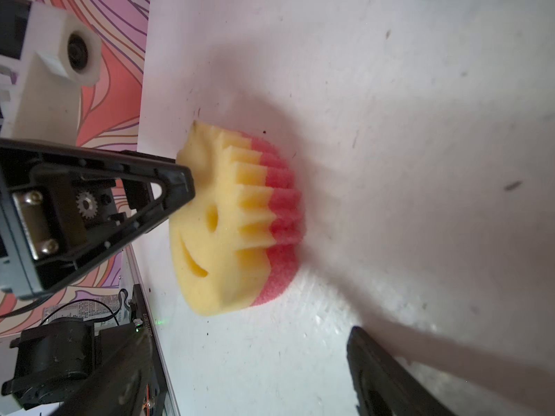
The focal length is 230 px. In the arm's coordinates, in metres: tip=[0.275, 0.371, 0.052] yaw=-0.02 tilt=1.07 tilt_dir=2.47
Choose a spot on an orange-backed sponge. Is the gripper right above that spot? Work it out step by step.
Orange-backed sponge: pixel (236, 234)
Where the gripper would land: (307, 319)
Gap right in the image ≈ -0.007 m
Gap up in the image ≈ 0.040 m
Image right, in the arm's axes = (cos(yaw), sin(yaw)) = (cos(-0.02), sin(-0.02)) = (1.000, -0.020)
Image up, in the arm's axes = (-sin(yaw), cos(yaw)) = (0.020, 1.000)
Move = gap right * image right + gap up * image up = -0.007 * (1.000, -0.020) + 0.040 * (0.020, 1.000) = (-0.006, 0.040) m
New position = tip + move = (0.275, 0.371) + (-0.006, 0.040) = (0.269, 0.411) m
Length of the move = sqrt((-0.006)^2 + 0.040^2) = 0.040 m
Lined up (within 0.02 m)? 0.040 >= 0.02, so no
